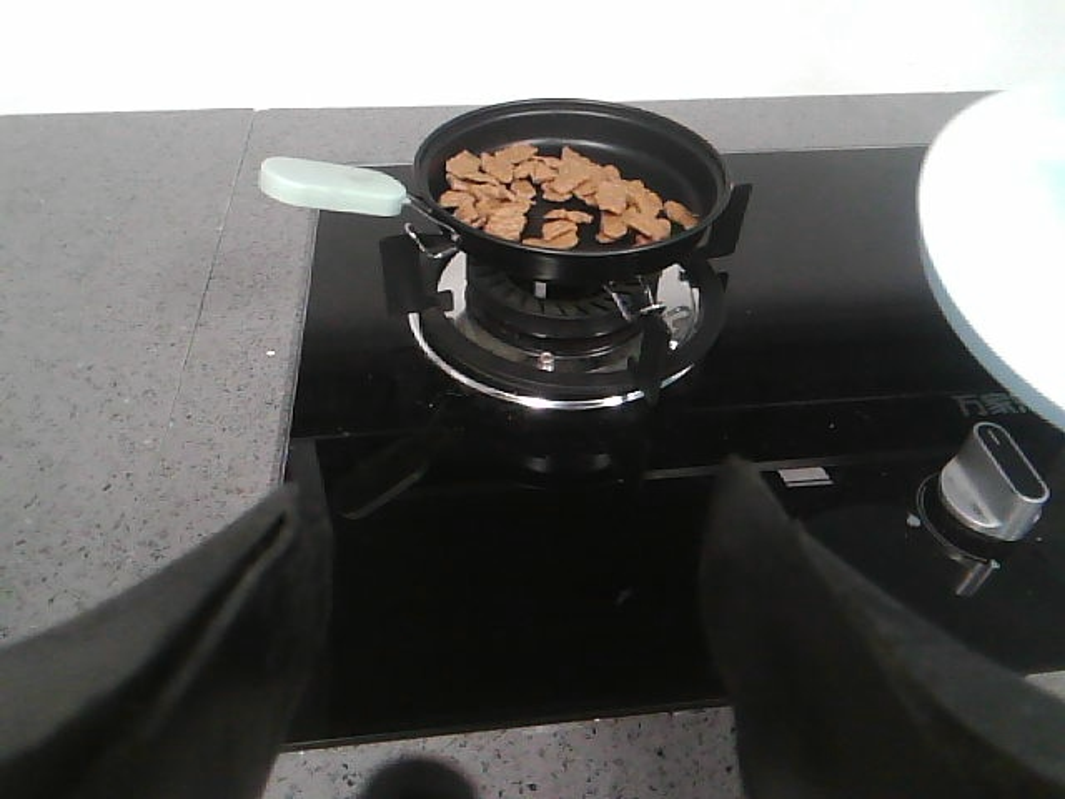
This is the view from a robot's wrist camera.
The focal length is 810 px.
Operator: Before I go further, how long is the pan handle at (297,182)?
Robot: Roughly 62 millimetres at its longest.
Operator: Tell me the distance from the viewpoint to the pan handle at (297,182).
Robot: Maybe 343 millimetres.
